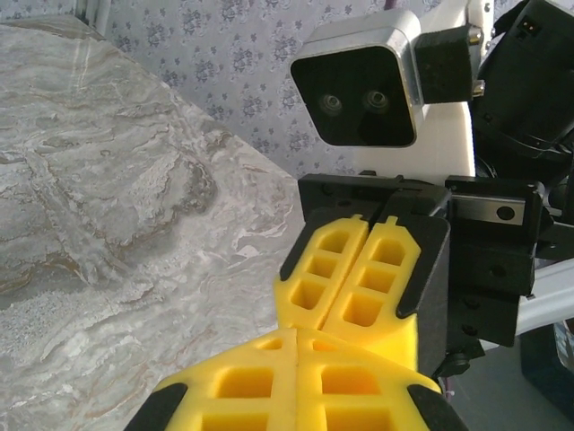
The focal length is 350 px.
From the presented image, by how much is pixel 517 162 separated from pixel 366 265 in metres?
0.133

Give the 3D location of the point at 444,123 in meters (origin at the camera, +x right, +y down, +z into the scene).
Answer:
(0.059, -0.035, 0.134)

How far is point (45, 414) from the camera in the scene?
0.902 feet

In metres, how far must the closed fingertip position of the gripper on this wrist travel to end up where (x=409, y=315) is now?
0.035

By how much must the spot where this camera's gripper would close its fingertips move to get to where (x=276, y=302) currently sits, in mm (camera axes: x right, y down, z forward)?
(-6, -5, 30)

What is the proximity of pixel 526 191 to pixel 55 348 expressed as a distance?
365mm

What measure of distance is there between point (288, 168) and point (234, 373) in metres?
0.693

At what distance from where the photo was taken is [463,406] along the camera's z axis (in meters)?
0.523

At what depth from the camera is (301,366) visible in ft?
0.228

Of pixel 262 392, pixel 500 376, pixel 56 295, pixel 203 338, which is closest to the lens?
pixel 262 392

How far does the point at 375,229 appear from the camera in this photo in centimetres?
12.8

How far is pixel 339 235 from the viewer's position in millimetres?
135

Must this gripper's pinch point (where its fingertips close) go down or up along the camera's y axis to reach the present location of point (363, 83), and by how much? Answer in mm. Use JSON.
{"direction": "up", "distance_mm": 80}

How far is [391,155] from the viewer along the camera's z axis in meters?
0.155

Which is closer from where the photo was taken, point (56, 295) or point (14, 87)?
point (56, 295)

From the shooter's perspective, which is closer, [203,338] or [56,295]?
[56,295]

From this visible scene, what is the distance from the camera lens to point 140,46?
0.707 m

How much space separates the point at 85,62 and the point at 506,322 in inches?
26.40

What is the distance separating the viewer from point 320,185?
0.540 feet

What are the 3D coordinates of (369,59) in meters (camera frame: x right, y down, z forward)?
(0.025, -0.050, 0.111)

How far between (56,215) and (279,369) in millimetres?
404

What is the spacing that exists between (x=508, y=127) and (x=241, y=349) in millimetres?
172

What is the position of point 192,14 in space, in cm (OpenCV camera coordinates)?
(-18.3, -37.1, 64.3)

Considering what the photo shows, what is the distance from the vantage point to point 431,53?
10.8 centimetres

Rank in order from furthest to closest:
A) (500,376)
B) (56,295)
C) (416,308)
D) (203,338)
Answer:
1. (500,376)
2. (203,338)
3. (56,295)
4. (416,308)

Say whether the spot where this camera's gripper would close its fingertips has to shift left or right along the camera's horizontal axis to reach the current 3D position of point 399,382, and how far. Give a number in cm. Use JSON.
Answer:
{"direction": "right", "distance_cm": 1.8}
